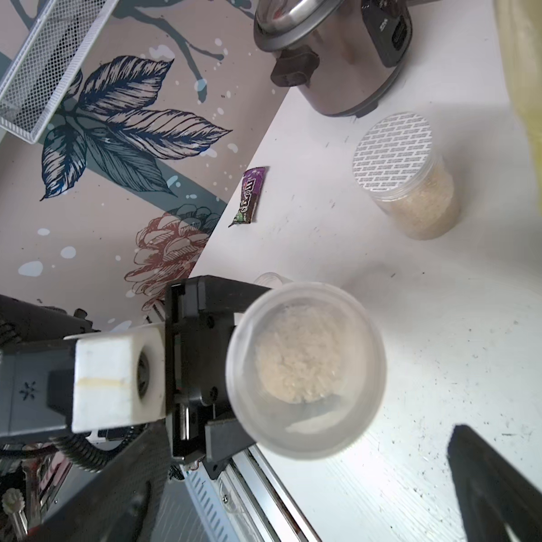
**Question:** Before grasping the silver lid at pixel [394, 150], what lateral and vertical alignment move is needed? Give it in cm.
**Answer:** 8.1 to the right / 5.0 up

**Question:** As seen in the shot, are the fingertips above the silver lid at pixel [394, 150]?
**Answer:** no

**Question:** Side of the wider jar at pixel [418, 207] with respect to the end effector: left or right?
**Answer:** right

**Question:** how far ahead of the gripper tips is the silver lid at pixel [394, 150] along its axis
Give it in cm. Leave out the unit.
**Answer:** 25.3

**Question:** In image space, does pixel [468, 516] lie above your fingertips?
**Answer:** no

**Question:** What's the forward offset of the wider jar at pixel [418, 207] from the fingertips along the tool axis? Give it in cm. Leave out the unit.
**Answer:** 25.0

